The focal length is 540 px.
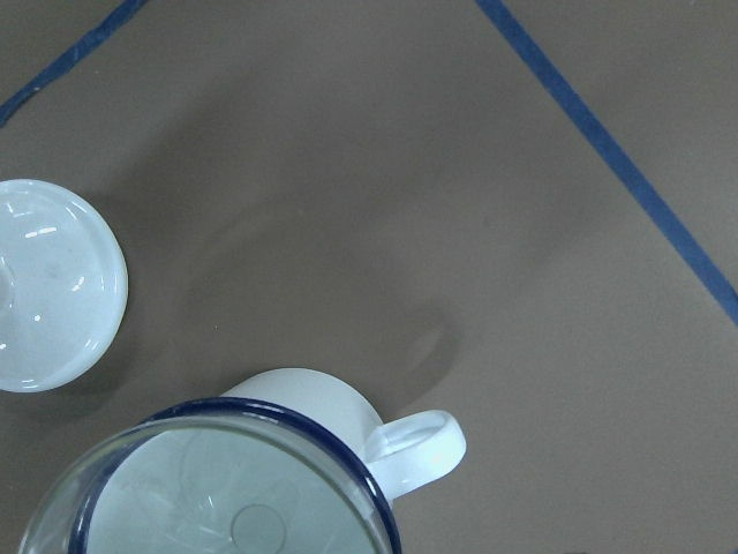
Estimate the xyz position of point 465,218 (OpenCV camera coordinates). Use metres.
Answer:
(0.047, -0.029, 0.259)

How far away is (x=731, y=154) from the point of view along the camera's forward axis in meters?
0.246

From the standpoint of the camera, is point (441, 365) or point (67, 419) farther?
point (67, 419)

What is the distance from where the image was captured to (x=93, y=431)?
0.917 feet

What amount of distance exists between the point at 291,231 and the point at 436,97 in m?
0.097

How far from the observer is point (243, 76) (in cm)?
27.0

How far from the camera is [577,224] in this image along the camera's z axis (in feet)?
0.831

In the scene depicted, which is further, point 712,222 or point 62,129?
point 62,129

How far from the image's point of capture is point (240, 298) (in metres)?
0.270

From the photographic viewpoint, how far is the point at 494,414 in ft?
0.844

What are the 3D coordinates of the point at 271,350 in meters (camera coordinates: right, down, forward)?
(-0.049, 0.036, 0.268)

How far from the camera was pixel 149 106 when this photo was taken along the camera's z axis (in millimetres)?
276

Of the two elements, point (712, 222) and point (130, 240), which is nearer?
point (712, 222)

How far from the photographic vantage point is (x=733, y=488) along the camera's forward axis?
246mm

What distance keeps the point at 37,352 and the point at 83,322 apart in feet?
0.086

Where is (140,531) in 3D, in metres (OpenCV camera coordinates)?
(-0.074, 0.082, 0.174)

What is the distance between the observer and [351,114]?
265mm

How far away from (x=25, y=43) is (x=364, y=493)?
0.288 m

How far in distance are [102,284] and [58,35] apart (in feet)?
0.447

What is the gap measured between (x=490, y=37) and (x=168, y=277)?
0.199 metres

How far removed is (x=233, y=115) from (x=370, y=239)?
0.308 feet
